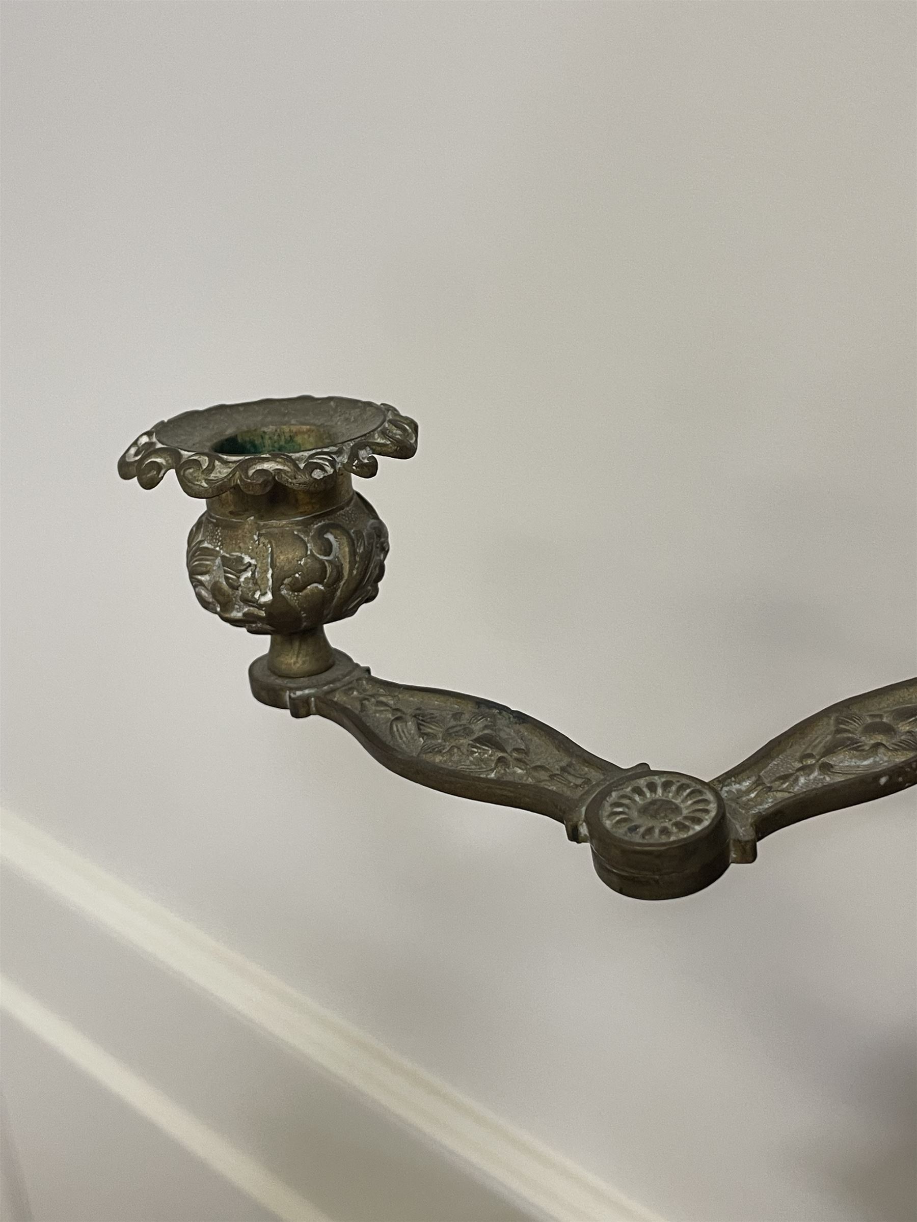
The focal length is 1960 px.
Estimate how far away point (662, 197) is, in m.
0.480
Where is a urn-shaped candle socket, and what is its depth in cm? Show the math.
Location: (280, 514)
Edge pixels: (251, 404), (319, 672)
Size in pixels = √((319 − 251)² + (672 − 404)²) = 276 px
Physical size ≈ 5.3 cm
Depth = focal length × physical size / size in pixels = 1960 × 5.3 / 276 = 37.6 cm
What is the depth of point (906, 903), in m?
0.494
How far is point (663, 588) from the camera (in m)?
0.516
